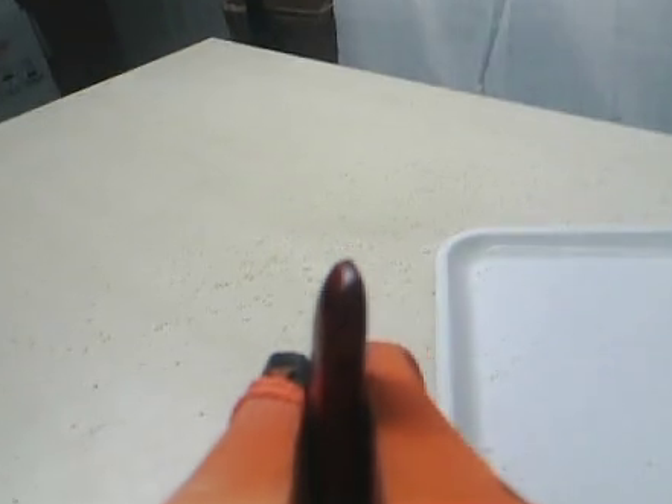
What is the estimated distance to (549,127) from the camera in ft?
1.81

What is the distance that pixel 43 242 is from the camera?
0.50m

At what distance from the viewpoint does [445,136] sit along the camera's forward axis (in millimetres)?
560

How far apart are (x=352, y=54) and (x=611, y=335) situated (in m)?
0.58

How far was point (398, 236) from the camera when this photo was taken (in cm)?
45.6

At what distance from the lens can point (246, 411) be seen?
0.10 m

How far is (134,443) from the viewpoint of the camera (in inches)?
13.48

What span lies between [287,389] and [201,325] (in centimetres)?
31.2

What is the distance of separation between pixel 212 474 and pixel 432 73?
763 millimetres

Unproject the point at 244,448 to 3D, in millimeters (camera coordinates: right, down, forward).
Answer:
(-11, 23, 88)

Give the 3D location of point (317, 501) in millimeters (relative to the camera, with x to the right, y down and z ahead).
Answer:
(-2, 25, 77)

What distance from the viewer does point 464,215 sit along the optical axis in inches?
18.38

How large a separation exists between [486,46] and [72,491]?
0.58m

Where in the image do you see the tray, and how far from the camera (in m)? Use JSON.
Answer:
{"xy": [634, 392], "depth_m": 0.333}

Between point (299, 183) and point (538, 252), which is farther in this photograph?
point (299, 183)

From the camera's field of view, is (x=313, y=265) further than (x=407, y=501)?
Yes

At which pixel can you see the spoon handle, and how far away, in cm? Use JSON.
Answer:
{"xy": [340, 314], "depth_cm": 9.0}

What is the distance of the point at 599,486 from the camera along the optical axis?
29.6 cm

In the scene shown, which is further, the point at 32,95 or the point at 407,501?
the point at 32,95
